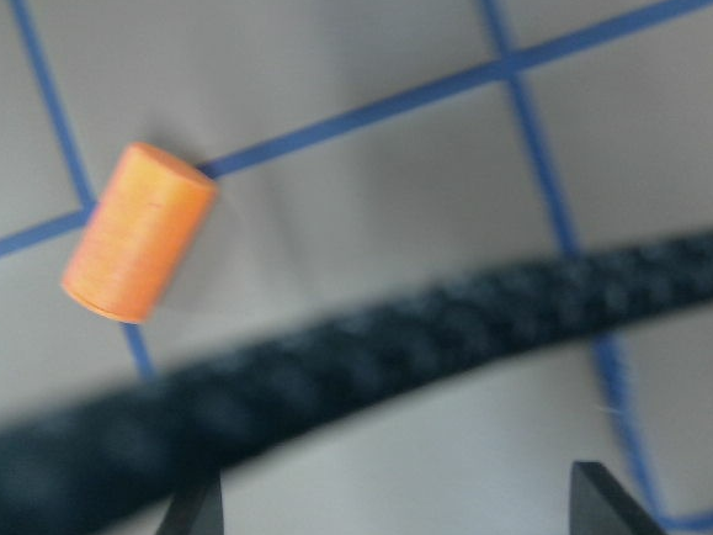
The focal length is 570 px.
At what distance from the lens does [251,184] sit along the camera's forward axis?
311 mm

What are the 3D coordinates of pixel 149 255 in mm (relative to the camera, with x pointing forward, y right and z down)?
(288, -105, -6)

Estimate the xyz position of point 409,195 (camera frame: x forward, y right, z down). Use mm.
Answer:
(296, 27, -37)

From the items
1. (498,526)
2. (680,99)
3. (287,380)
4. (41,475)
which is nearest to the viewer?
(41,475)

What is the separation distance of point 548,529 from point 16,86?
38.2cm

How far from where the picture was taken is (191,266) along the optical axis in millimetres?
321

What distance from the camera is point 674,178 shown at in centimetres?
27.4

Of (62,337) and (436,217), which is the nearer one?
(436,217)

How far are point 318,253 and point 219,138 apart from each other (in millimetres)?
83

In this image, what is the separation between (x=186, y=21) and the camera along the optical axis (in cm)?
30.7

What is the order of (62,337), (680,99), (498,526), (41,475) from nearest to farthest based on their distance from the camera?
(41,475) → (680,99) → (498,526) → (62,337)

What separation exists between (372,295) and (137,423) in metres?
0.160

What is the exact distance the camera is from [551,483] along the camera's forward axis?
0.964 feet

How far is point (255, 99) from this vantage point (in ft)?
1.002

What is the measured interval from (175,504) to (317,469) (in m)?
0.203

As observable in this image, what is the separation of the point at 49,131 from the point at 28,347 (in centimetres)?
12.9

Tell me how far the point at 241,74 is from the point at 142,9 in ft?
0.219

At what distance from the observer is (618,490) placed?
12.8 centimetres

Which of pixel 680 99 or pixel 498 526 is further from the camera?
pixel 498 526

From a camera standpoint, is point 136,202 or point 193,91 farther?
point 193,91

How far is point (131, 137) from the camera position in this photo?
0.318 metres

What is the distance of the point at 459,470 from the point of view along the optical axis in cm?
30.5

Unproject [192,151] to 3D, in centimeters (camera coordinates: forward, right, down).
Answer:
(31.4, -9.0, -6.4)
